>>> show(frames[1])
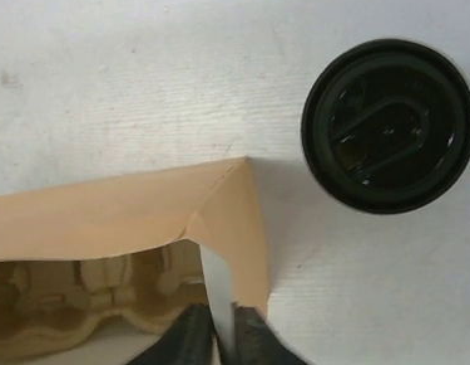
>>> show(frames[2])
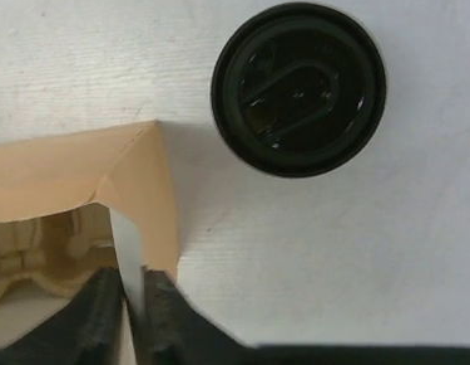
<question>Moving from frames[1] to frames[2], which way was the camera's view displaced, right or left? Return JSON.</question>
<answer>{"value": "right"}</answer>
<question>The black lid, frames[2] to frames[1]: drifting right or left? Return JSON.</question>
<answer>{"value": "right"}</answer>
